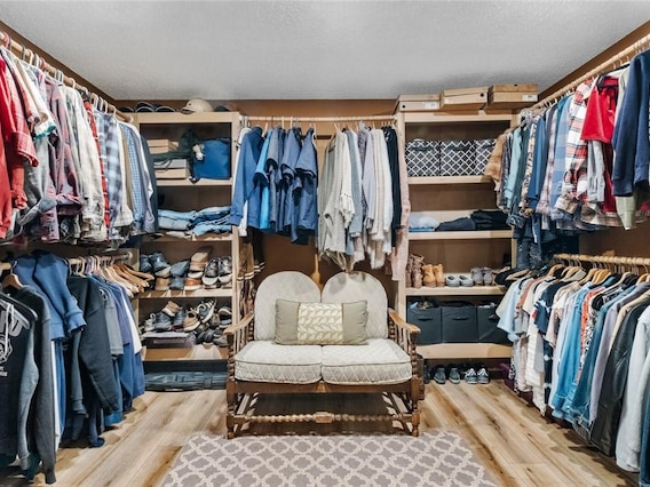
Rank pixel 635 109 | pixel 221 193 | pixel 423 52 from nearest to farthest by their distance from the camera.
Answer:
pixel 635 109
pixel 423 52
pixel 221 193

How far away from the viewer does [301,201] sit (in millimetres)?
2852

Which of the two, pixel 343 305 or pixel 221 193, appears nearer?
pixel 343 305

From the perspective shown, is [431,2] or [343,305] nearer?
[431,2]

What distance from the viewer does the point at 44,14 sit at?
7.23 ft

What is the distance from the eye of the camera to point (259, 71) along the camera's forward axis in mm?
2910

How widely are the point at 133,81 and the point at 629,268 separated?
3.56 m

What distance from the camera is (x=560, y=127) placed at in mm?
2235

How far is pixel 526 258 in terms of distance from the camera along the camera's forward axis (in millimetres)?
2921

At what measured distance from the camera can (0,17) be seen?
2.25 m

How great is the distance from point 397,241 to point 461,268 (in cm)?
90

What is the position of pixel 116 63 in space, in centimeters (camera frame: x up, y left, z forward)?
(123, 143, 279)

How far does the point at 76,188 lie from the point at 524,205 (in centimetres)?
253

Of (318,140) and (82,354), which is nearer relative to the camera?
(82,354)

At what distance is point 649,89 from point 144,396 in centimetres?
348

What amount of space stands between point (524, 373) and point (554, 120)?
162 centimetres

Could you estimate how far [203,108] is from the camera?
3183 millimetres

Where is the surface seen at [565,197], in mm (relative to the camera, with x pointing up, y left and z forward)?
(241, -1255, 2097)

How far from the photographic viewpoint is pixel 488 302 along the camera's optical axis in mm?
3441

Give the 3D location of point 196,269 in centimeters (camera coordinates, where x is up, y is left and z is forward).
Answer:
(-20, 101, 320)

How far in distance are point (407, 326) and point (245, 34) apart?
6.57 feet

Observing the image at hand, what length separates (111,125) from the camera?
95.8 inches

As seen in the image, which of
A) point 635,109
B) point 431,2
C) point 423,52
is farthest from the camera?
point 423,52
